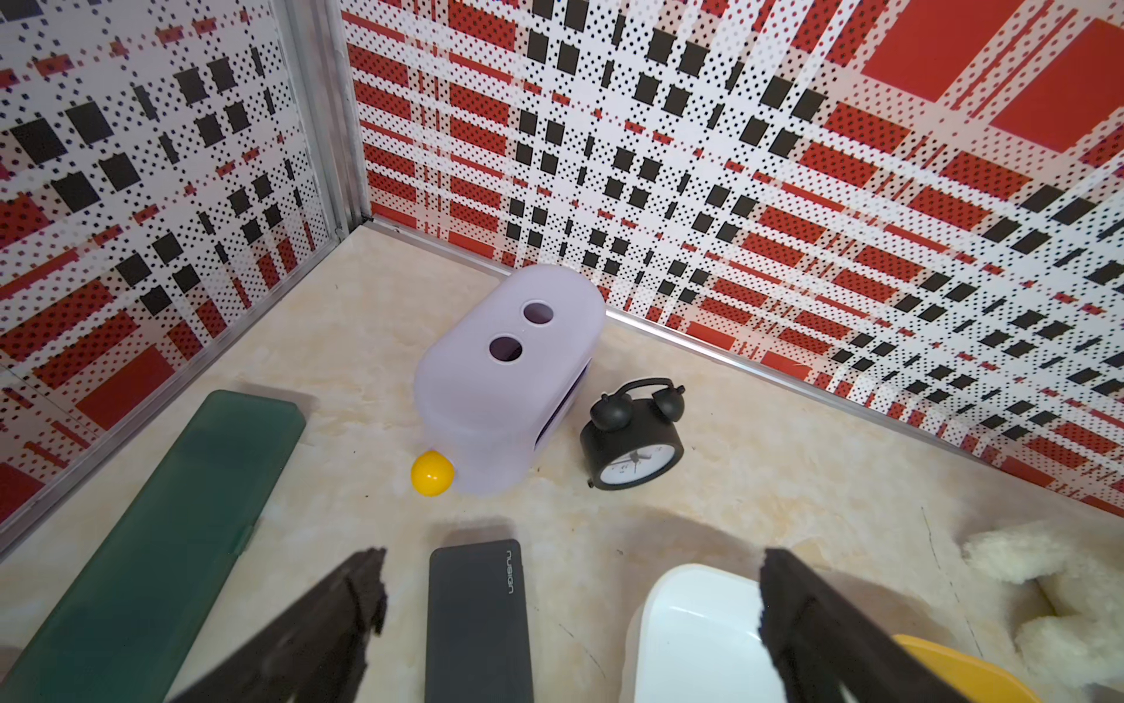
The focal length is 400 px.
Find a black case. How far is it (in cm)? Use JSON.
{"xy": [477, 645], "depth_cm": 26.7}
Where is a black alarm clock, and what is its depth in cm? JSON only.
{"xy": [630, 437], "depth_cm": 32.5}
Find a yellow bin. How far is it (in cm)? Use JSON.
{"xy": [985, 675], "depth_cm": 30.1}
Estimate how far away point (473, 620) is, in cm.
27.4
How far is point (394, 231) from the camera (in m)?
0.549
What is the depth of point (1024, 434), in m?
0.535
